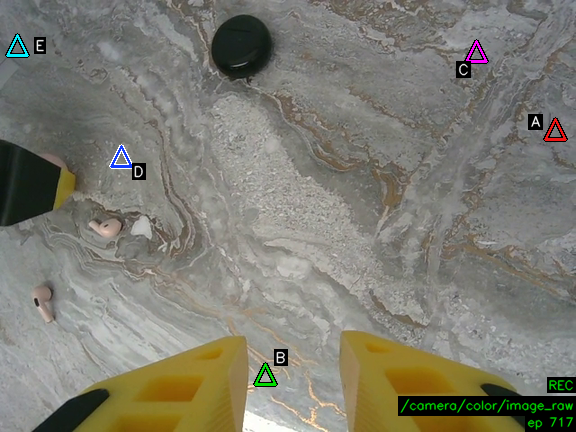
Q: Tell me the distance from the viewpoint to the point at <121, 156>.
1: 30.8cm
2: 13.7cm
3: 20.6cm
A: 1
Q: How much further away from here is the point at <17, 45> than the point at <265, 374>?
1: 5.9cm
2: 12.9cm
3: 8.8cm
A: 2
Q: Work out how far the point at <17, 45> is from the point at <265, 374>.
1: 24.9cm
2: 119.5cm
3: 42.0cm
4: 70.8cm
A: 3
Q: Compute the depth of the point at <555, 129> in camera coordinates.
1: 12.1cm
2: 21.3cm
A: 2
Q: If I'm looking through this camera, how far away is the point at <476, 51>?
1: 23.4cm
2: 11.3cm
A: 1
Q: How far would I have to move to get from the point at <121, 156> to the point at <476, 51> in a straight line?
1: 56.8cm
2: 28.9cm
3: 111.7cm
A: 2
